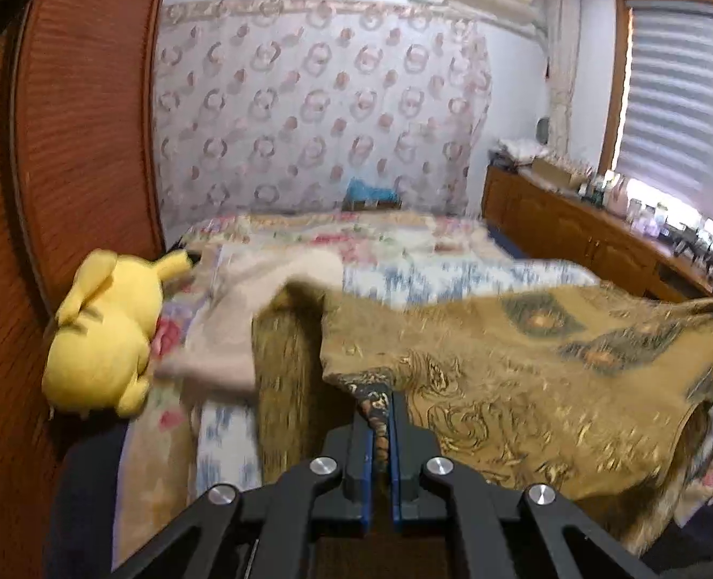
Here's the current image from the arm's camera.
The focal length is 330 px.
### Now find how far point (379, 290) is from point (213, 200).
Options: 368 cm | 191 cm
191 cm

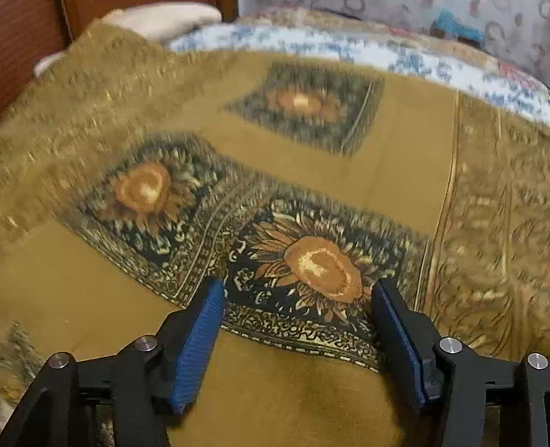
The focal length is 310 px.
### Now find how far point (531, 1) is from point (546, 279).
Options: 205 cm | 125 cm | 337 cm
205 cm

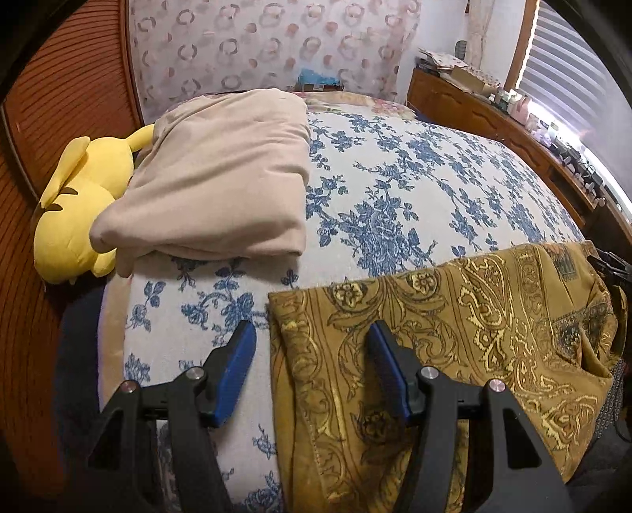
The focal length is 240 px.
### Now find how far point (204, 259) is from point (237, 450).
Options: 8 cm | 11 cm
11 cm

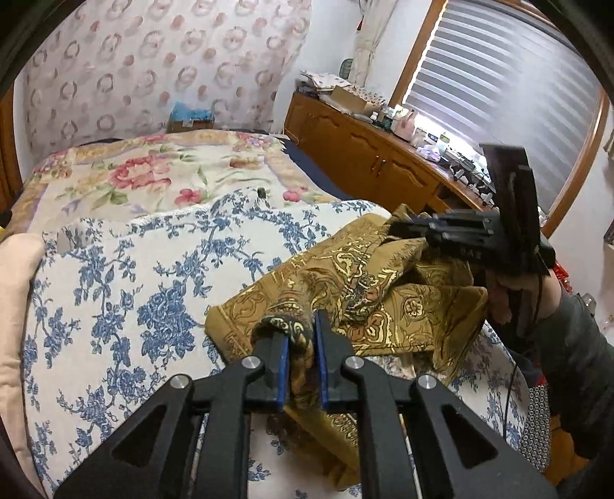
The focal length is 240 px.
### Now find how far point (402, 399) is from point (327, 339).
Options: 4 cm | 3 cm
4 cm

